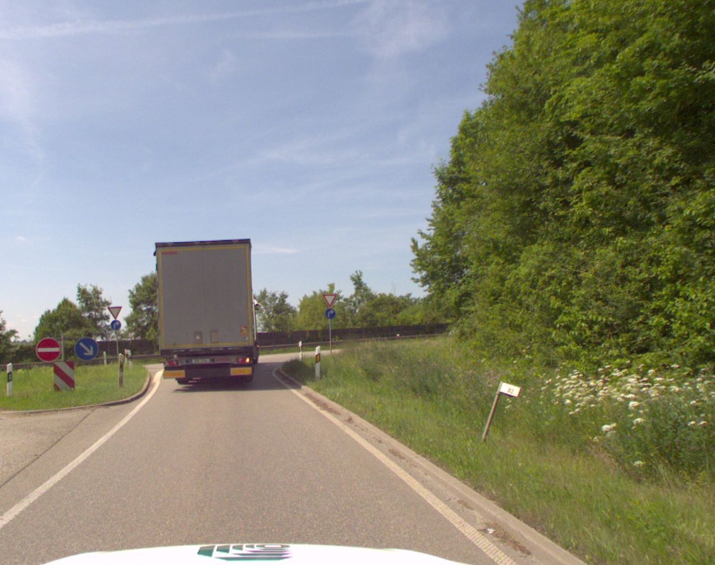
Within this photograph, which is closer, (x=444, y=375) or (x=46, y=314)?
(x=444, y=375)

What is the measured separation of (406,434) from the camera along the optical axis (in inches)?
290

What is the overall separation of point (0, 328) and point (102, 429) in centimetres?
4154

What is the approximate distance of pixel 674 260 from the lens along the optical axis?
10251 mm

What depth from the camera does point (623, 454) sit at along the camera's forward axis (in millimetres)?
6824

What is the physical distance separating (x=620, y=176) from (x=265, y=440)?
8.28 m

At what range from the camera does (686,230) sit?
33.1 ft

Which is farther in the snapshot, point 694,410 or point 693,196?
point 693,196

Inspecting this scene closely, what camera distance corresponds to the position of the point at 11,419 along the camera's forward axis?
9728 millimetres

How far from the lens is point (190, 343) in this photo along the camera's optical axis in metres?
14.2

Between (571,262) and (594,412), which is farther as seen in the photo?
(571,262)

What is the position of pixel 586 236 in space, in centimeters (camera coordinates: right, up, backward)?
(435, 85, -1278)

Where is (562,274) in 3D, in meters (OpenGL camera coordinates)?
(4.41, 0.13, -14.33)

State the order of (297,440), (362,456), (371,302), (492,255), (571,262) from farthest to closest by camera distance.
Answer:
(371,302) > (492,255) > (571,262) > (297,440) > (362,456)

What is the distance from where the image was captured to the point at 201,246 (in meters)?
14.5

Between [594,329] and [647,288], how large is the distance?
1623mm

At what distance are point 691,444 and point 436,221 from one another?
2634 cm

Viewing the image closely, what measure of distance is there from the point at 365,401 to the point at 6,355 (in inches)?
1396

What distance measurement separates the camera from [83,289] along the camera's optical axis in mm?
51305

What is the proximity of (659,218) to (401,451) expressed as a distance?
6.54 m

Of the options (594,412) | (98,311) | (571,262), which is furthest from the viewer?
(98,311)

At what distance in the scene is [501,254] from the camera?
2201 centimetres

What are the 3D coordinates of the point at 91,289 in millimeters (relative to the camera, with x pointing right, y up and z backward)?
(-26923, -535, -52524)
